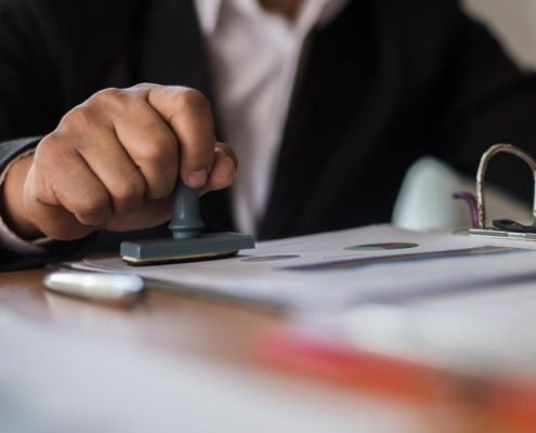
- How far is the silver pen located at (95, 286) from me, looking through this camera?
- 400 mm.
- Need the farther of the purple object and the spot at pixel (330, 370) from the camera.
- The purple object.
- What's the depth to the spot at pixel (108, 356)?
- 323 mm.
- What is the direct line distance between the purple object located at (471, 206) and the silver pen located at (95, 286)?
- 266 mm.
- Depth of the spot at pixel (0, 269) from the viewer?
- 507 mm.
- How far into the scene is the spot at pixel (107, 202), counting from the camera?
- 465 mm.
